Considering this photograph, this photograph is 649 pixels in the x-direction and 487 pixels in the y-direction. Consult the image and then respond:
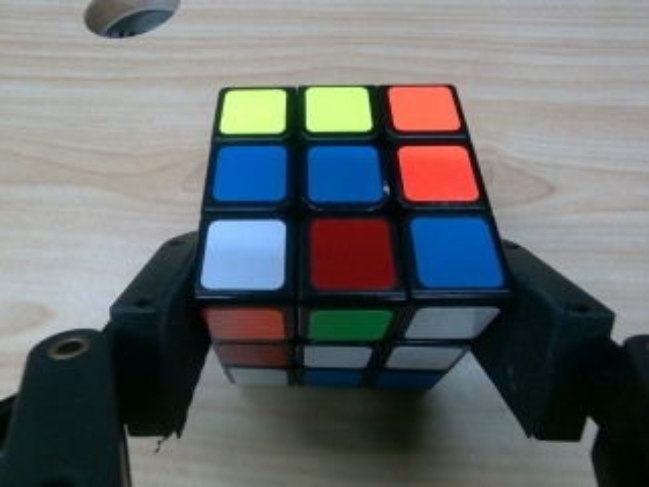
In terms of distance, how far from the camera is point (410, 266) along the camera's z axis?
72mm

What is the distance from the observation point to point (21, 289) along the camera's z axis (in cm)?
14.1

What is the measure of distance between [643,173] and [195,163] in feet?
0.521

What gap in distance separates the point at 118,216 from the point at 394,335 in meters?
0.118

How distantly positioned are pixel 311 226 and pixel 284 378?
0.161 ft

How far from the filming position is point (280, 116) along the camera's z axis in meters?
0.087

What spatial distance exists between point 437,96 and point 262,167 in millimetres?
39

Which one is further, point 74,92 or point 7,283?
point 74,92

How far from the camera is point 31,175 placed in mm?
166

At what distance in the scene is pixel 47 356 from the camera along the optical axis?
5.8cm

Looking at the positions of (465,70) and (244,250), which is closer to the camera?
(244,250)

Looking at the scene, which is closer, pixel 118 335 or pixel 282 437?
pixel 118 335

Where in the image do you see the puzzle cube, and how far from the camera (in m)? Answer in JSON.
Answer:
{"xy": [349, 187], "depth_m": 0.079}

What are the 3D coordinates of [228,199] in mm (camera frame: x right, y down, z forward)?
(-17, -8, 77)

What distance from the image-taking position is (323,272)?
0.233ft

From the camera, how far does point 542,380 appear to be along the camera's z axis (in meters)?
0.069

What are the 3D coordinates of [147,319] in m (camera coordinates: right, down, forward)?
(-0.026, 0.011, 0.062)

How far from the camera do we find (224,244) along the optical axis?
74mm
